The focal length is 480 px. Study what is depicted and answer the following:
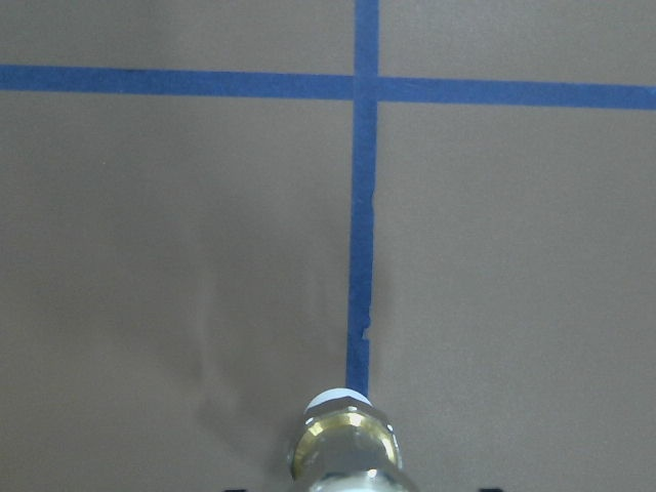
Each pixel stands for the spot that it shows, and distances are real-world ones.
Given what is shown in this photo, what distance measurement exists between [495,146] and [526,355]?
93 mm

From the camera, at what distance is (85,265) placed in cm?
19.9

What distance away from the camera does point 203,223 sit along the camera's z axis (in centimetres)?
20.0

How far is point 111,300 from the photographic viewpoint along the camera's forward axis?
201 millimetres

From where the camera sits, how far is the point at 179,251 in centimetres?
20.1

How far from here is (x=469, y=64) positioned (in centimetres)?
19.8

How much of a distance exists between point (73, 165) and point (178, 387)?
103mm

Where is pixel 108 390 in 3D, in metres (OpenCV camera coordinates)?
(-0.095, 0.061, 0.205)

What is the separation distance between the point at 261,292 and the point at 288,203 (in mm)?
40

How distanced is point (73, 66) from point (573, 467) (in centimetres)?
27.8

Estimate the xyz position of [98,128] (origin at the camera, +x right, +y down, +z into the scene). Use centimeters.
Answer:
(-9.4, -4.9, 19.5)

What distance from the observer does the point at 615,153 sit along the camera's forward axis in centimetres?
20.4

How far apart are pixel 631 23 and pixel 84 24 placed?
22.7 cm

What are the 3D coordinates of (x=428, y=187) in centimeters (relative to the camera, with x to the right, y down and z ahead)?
(4.3, -2.6, 20.2)

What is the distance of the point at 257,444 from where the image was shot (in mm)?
210

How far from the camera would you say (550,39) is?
0.20m

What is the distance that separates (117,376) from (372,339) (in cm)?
11.1

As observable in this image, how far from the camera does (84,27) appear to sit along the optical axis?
0.19 m
